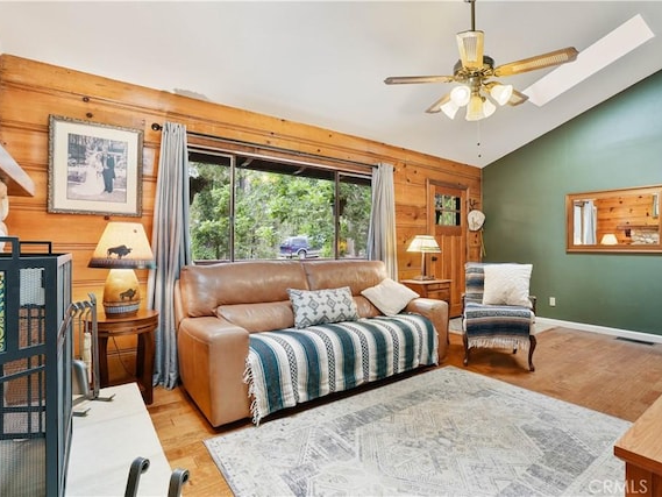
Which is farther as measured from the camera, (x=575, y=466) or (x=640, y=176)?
(x=640, y=176)

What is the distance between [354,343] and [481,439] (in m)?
1.00

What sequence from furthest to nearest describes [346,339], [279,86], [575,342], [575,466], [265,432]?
1. [575,342]
2. [279,86]
3. [346,339]
4. [265,432]
5. [575,466]

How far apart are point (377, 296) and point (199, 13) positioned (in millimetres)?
2646

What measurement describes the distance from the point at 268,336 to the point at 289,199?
1703mm

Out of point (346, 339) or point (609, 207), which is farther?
point (609, 207)

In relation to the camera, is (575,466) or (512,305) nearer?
(575,466)

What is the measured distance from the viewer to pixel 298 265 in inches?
130

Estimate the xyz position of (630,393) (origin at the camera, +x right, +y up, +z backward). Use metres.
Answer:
(2.27, -1.10, -2.60)

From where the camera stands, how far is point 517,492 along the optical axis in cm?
155

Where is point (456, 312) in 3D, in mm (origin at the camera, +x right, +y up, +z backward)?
(1932, -981, -5291)

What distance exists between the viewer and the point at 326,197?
13.2ft

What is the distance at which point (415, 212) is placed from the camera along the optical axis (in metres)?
4.80

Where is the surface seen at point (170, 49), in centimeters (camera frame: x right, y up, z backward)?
(-113, 141, -248)

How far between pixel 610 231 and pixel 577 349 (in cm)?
184

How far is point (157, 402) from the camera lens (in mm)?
2501

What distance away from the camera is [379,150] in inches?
173

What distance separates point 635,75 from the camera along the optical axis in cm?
394

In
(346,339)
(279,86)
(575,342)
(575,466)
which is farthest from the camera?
(575,342)

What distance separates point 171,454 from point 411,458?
1.27 meters

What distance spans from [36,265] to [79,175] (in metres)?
2.31

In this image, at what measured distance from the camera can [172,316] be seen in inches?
111

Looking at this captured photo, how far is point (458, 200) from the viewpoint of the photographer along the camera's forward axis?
5469 millimetres
